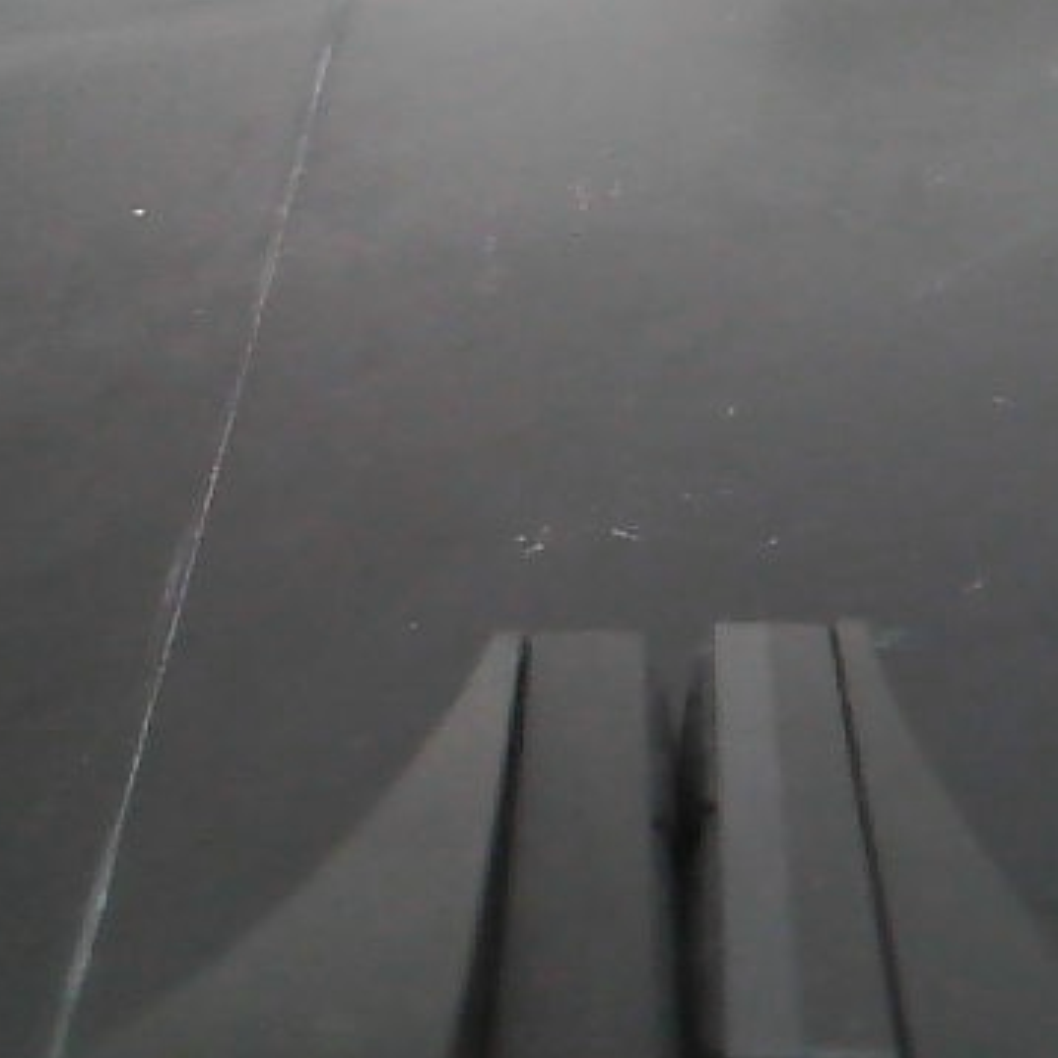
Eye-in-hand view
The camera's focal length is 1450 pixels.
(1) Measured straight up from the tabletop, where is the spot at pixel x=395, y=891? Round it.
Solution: Around 0.15 m.
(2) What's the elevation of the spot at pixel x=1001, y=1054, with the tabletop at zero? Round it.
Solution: Around 0.15 m.
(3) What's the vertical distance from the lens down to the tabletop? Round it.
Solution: Around 0.22 m.
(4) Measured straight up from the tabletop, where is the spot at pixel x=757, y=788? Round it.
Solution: Around 0.14 m.
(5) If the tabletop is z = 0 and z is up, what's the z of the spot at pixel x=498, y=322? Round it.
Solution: Around 0.00 m.
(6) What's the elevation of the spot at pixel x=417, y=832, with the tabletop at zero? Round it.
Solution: Around 0.15 m.
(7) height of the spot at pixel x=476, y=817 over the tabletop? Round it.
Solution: Around 0.15 m.
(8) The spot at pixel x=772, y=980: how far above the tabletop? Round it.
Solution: Around 0.15 m.
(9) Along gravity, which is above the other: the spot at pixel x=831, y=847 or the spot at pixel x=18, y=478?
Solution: The spot at pixel x=831, y=847.
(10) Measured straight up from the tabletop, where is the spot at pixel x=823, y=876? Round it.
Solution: Around 0.14 m.
